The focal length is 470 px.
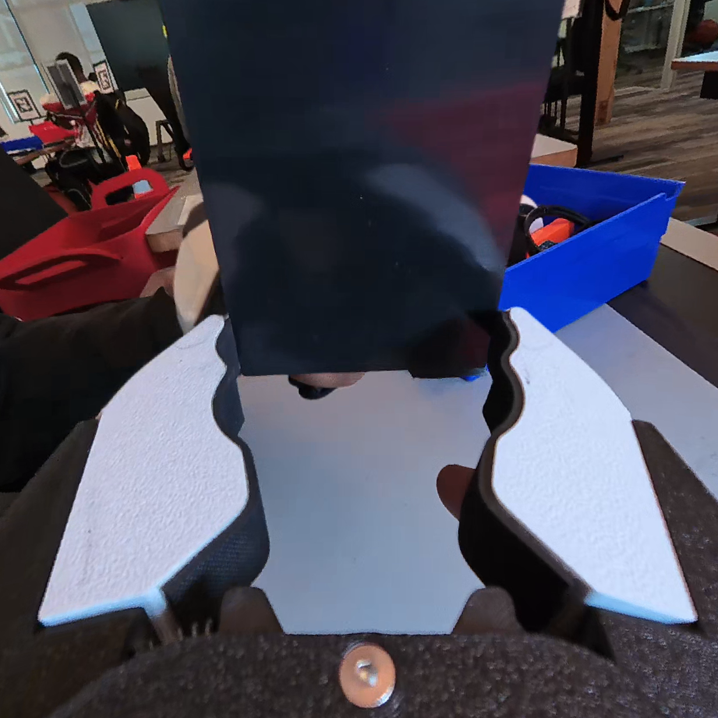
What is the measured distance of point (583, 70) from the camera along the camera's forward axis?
2.918 meters

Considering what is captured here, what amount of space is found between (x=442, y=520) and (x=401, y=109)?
0.885 feet

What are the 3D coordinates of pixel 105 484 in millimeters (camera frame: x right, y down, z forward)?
(-41, 20, 77)

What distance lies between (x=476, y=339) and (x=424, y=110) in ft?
0.195

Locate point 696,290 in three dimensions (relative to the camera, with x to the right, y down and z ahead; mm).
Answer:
(348, -72, 472)

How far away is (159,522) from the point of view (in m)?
0.071

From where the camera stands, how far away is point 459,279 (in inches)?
4.51

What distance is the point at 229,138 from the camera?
0.093 metres

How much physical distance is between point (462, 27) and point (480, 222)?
0.038 metres

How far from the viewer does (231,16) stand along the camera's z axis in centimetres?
8.1

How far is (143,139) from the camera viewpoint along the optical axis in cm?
413.2

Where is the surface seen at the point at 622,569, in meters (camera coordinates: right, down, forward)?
(0.036, 0.028, 0.063)

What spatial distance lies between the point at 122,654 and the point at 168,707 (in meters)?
0.012

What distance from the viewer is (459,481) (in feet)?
1.062

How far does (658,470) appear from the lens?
0.077 metres

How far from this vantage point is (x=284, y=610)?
278 mm
